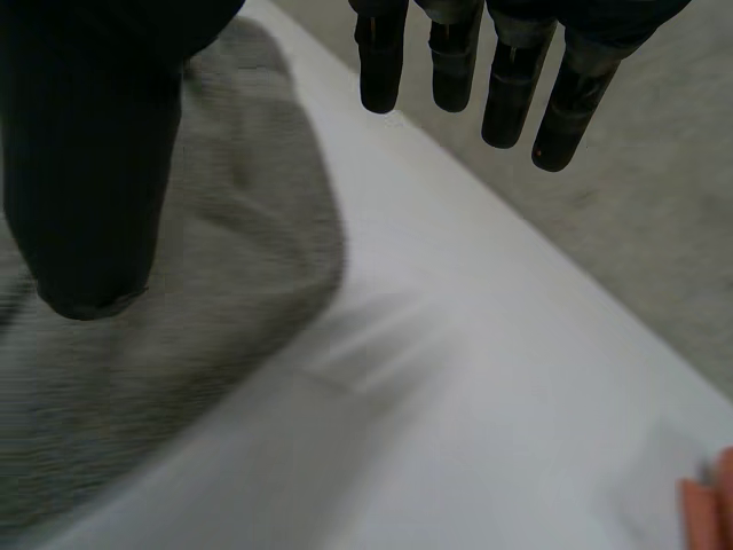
From where the picture was taken, the grey towel near <173, 345> is about 0.208 m away.
From where the picture was taken, pixel <300, 315> is about 0.264 m away.
The depth of pixel <182, 350> is 0.208 m.
From where the picture was taken, pixel <108, 403> is about 0.174 m away.
The distance from the camera to pixel <237, 484> is 0.176 m.
The z-distance from the camera to pixel <695, 238> is 0.545 m.
